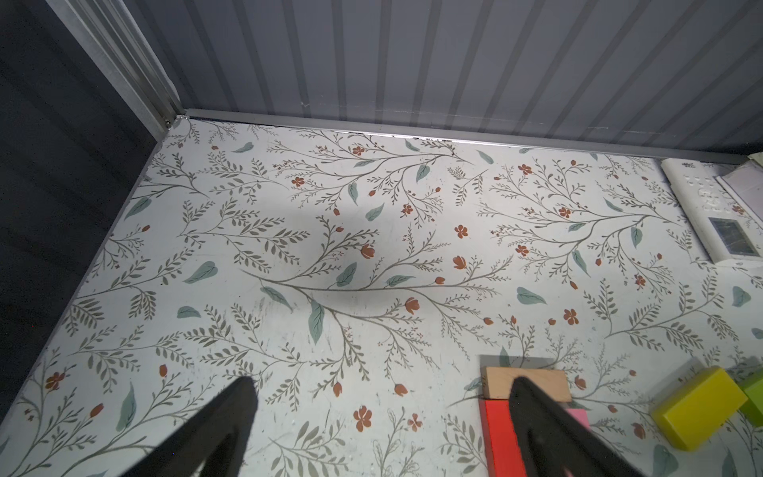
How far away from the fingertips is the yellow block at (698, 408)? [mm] 335 millimeters.
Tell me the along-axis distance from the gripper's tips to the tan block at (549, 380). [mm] 100 millimeters.
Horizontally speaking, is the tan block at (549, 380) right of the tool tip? Yes.
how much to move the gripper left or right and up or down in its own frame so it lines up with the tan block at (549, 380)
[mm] Right: 153 millimeters; down: 130 millimeters.
